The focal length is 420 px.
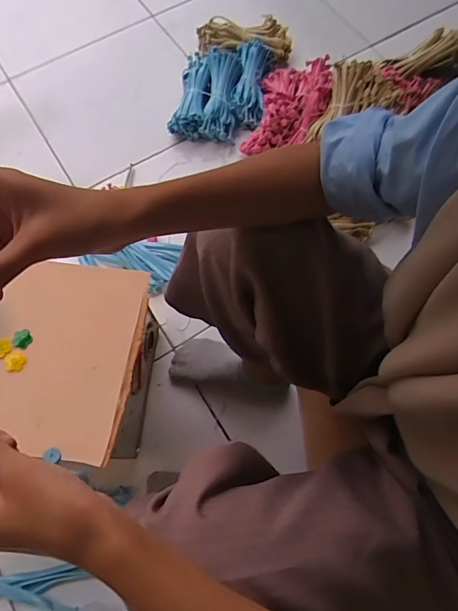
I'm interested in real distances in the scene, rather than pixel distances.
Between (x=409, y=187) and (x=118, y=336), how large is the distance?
354 millimetres

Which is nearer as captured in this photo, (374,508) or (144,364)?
(374,508)

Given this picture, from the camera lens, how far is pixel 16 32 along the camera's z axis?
1.200 m

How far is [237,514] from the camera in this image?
1.025ft

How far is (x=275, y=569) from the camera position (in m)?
0.295

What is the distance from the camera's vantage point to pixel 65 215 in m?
0.250

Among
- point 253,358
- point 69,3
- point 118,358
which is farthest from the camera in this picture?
point 69,3

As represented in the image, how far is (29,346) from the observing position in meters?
0.504

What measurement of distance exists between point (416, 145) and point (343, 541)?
30.3 centimetres

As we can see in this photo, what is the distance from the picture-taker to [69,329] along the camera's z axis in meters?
0.509

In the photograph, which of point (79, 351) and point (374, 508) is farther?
point (79, 351)

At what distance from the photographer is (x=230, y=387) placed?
0.699 meters

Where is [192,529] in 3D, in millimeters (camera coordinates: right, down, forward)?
(-26, 159, 295)

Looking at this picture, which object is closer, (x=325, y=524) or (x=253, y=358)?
(x=325, y=524)

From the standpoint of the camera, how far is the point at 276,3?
1135 mm

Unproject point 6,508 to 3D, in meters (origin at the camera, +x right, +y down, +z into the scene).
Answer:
(-0.121, 0.111, 0.227)

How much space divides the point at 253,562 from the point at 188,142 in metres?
0.802

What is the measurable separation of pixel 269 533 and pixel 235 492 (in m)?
0.044

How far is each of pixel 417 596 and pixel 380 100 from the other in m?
0.697

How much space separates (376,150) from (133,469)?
1.915 feet

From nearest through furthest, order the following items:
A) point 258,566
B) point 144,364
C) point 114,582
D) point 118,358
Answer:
point 114,582 → point 258,566 → point 118,358 → point 144,364

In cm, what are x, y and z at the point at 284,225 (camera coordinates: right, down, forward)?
(4.9, -7.1, 37.1)

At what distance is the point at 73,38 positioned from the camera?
1.272 metres
